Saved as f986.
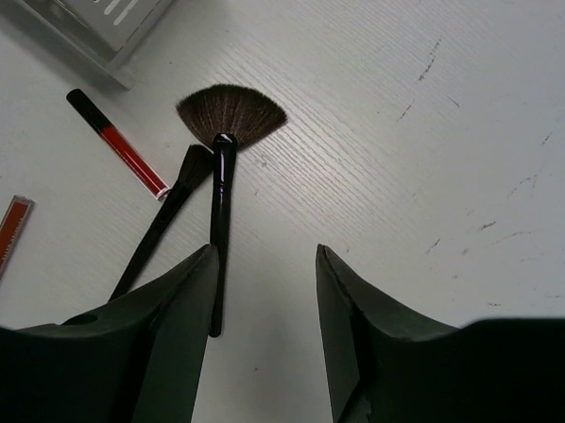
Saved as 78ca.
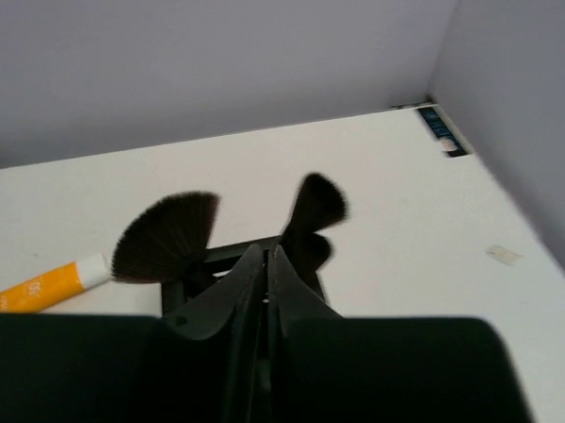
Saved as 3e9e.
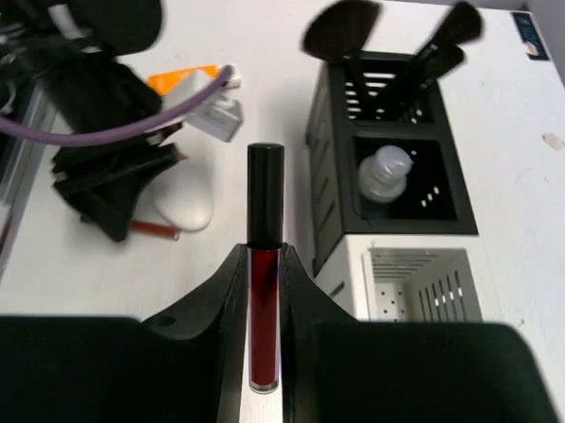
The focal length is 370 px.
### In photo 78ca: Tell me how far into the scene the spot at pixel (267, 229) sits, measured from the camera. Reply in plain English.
That's 43.1cm.

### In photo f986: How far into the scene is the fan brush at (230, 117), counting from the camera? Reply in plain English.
The depth is 27.8cm.

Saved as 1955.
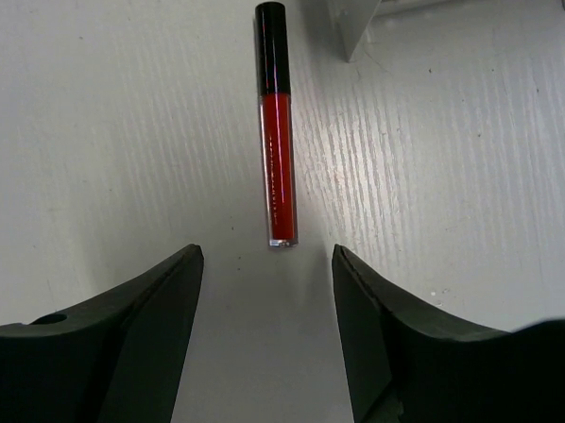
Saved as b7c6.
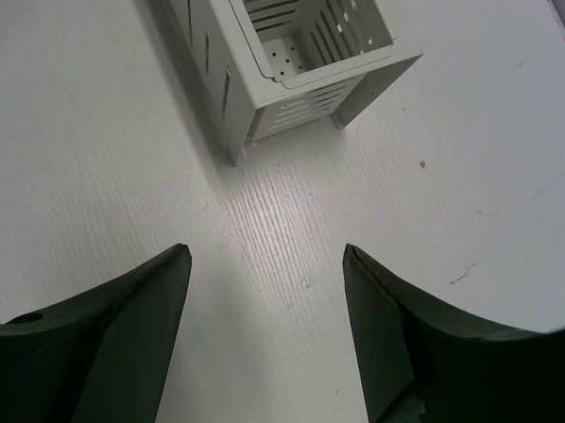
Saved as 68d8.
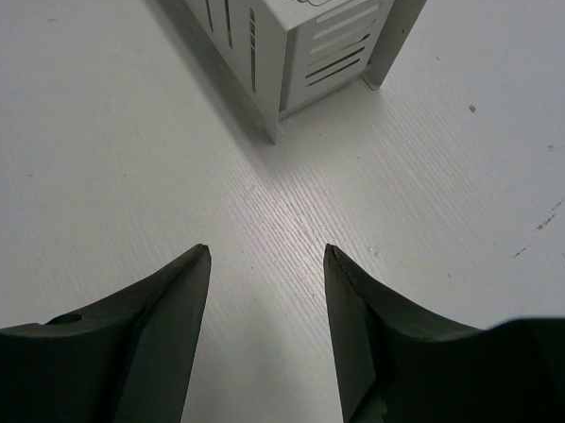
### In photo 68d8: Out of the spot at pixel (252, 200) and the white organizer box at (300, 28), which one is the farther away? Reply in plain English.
The farther one is the spot at pixel (252, 200).

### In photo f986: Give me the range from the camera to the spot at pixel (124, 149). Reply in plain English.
I'd estimate 27.5cm.

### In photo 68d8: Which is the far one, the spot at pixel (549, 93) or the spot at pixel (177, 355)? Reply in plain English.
The spot at pixel (549, 93) is further away.

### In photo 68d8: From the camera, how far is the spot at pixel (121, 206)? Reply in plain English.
It's roughly 28.2cm from the lens.

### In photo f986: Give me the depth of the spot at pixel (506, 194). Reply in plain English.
Maybe 28.1cm.

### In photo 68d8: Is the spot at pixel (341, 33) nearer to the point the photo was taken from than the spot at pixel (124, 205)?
Yes

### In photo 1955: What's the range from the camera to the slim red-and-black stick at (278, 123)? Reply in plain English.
It's roughly 16.0cm from the lens.

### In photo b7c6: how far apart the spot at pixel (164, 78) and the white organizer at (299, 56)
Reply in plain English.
Around 11.5cm, point to point.

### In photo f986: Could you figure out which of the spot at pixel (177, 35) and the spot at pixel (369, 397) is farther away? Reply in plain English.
Looks like the spot at pixel (177, 35).

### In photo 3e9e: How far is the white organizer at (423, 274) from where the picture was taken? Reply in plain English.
I'd say 32.8cm.

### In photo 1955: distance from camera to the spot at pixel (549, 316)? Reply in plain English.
The depth is 17.2cm.

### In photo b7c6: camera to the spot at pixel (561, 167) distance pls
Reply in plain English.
It's about 37.8cm away.

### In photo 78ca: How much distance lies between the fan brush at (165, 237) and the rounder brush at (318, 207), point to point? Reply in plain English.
I get 9.8cm.

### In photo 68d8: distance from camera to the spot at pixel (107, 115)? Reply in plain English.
30.1cm.

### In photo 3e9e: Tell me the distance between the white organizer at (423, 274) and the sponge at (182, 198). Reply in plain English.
24.8cm or so.

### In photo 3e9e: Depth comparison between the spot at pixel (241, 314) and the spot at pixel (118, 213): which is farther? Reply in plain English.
The spot at pixel (118, 213), it's more distant.

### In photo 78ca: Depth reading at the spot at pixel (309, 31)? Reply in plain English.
Approximately 49.3cm.

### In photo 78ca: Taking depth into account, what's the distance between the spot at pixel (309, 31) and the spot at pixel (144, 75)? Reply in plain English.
roughly 22.7cm

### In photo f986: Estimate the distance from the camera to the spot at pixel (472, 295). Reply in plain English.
28.0cm.

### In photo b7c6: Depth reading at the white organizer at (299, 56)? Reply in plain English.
That's 30.9cm.

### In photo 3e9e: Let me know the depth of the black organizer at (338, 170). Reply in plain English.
That's 29.4cm.

